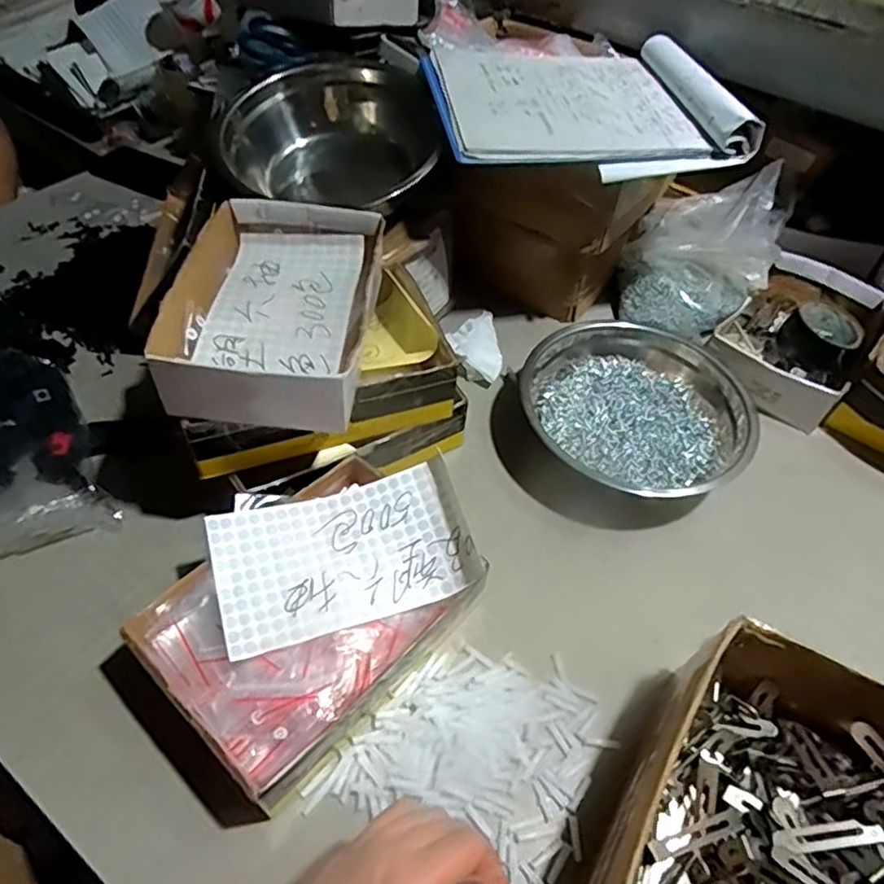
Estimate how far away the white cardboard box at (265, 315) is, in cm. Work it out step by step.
Edges: (157, 315), (371, 315)
Physical size ≈ 19.5 cm
Apparent size = 371 − 157 = 214 px
Focal length ≈ 640 px
Depth = focal length × physical size / apparent size = 640 × 19.5 / 214 = 58.3 cm
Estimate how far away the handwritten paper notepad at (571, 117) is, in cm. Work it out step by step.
Edges: (445, 132), (757, 117)
Physical size ≈ 34.8 cm
Apparent size = √((757 − 445)² + (132 − 117)²) = 312 px
Depth = focal length × physical size / apparent size = 640 × 34.8 / 312 = 71.4 cm
